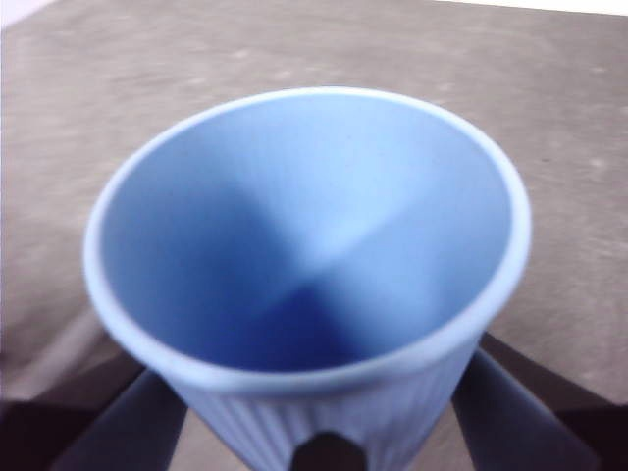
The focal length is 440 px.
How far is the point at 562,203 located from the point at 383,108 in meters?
0.29

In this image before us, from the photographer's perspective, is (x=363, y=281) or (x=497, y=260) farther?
(x=363, y=281)

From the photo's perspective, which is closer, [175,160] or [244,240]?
[175,160]

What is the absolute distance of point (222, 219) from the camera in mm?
112

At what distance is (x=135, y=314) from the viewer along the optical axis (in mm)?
78

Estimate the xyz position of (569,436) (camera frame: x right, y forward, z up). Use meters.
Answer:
(0.041, 0.074, -0.034)

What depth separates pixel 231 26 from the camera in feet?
1.96

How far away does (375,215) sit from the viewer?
0.12m

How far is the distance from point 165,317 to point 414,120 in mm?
69

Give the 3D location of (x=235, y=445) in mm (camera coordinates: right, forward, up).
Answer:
(-16, 83, -39)

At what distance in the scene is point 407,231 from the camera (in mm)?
113

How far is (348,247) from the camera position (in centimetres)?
12.7

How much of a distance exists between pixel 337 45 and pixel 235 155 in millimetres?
474

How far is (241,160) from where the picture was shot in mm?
109

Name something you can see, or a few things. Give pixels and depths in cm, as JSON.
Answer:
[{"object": "cup", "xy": [305, 244], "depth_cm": 12.8}, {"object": "worktop", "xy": [570, 127], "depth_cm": 39.0}]

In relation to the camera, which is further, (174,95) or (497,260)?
(174,95)

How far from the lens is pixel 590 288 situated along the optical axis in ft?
0.94

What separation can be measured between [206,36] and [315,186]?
546 mm
